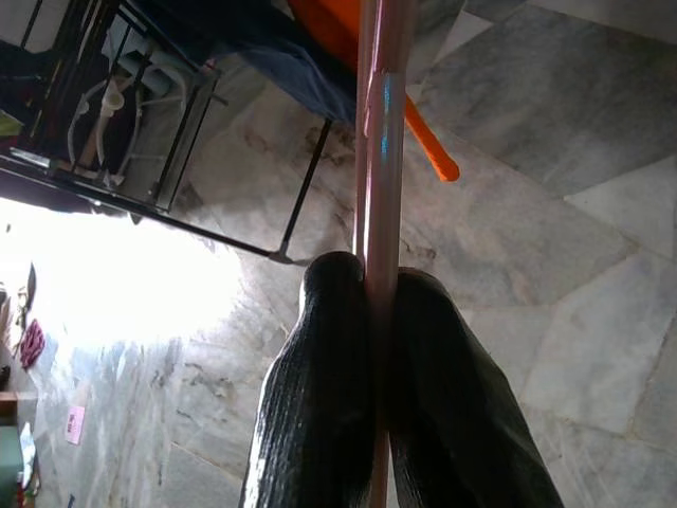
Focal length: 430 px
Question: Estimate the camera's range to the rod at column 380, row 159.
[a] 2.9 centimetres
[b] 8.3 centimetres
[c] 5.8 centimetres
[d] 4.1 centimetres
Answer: [b]

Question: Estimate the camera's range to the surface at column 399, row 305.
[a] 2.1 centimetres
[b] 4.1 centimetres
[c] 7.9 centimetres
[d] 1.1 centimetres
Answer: [c]

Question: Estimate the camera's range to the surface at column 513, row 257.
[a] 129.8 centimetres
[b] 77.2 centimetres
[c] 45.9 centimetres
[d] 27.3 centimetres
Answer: [b]

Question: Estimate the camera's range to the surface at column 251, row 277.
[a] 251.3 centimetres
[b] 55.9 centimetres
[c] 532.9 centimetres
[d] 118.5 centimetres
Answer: [d]

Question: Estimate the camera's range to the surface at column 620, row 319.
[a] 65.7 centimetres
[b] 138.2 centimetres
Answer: [a]

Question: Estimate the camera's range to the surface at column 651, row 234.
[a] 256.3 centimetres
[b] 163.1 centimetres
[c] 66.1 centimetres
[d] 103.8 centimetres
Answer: [c]

